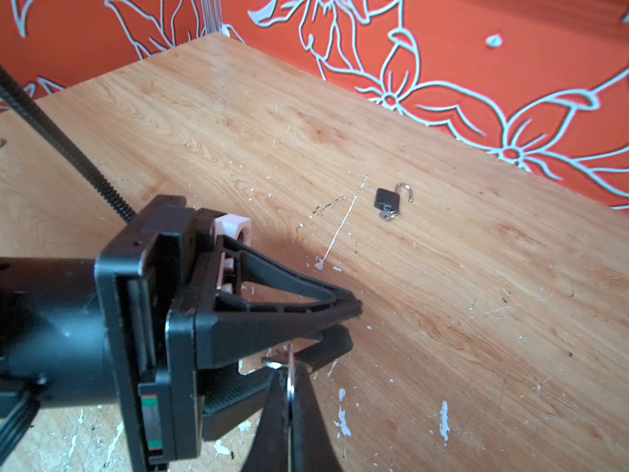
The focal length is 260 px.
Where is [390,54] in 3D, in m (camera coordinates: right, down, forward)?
(0.139, -0.319, 0.501)

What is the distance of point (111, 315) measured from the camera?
7.3cm

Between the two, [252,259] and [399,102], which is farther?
[399,102]

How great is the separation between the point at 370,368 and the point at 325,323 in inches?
6.41

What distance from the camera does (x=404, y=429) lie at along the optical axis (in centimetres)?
24.0

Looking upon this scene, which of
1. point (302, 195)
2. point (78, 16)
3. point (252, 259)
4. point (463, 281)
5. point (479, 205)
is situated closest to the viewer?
point (252, 259)

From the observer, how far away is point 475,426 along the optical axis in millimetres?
251

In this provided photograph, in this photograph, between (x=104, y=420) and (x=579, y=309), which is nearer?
(x=104, y=420)

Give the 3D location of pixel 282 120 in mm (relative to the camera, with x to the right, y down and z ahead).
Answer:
(-59, -194, 465)

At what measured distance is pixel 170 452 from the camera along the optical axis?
0.318 ft

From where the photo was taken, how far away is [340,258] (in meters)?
0.33

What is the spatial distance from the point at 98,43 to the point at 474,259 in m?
0.76

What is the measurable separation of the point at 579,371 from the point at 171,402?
37.8 cm

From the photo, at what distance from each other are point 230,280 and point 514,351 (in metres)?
0.30

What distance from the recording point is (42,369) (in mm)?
84

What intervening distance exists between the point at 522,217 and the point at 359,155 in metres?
0.25

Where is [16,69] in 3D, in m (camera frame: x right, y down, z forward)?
(-0.525, -0.275, 0.408)

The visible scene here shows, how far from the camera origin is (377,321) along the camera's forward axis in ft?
0.95

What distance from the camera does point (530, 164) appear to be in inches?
19.26

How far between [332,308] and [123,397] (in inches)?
3.63

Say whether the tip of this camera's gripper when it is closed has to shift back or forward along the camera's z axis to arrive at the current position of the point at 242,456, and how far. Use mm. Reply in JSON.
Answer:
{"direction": "forward", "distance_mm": 115}

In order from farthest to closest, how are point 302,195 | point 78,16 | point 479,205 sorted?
point 78,16 → point 479,205 → point 302,195

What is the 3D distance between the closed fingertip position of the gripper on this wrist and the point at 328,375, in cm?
17.5

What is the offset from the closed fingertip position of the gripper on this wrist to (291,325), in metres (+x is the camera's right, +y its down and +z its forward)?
(0.000, -0.012, 0.017)

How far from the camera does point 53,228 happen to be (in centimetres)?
28.9

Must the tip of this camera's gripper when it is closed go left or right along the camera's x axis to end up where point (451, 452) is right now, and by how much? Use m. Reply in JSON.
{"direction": "right", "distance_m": 0.123}

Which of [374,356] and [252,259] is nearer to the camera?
[252,259]
